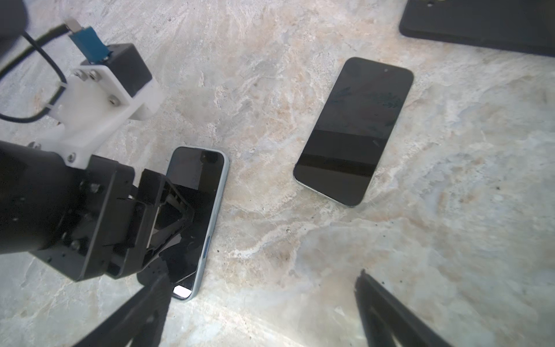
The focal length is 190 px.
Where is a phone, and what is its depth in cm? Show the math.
Pixel: (336, 165)
Edges: (323, 195), (381, 63)
Size in the image = sqrt((381 - 323)^2 + (195 - 63)^2) = 144 px
Real size: about 14.6 cm
Depth = focal length * real size / size in the image = 190 * 14.6 / 144 = 19.3 cm
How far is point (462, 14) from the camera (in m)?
0.206
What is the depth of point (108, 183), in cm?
11.5
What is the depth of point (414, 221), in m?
0.173
